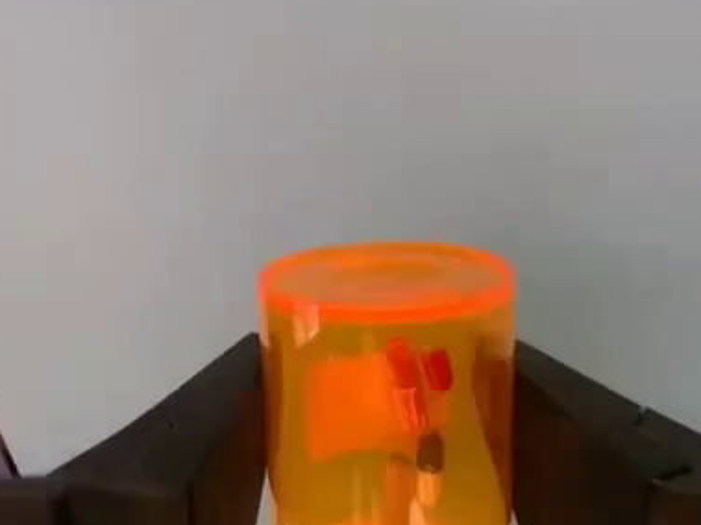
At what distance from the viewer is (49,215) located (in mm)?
154

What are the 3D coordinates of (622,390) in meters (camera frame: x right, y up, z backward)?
(0.055, -0.026, -0.124)

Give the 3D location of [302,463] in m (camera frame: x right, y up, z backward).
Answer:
(-0.007, -0.030, -0.090)

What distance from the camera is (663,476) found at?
0.197 feet

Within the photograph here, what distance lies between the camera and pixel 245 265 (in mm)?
142

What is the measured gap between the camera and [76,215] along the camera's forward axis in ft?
0.499

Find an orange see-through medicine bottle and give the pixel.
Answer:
[389, 402]

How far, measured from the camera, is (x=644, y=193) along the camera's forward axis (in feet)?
0.393

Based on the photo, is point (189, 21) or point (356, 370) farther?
point (189, 21)

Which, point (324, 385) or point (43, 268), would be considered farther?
point (43, 268)

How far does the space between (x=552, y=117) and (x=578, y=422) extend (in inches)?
2.78

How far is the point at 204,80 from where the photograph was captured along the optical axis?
14.0 centimetres

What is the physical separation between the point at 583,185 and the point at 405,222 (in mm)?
37

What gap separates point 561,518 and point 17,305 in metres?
0.146

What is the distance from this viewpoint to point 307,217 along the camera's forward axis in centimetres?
13.7

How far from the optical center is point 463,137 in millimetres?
127

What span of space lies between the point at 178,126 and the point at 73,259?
0.047 meters

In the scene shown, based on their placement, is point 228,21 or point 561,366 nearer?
point 561,366
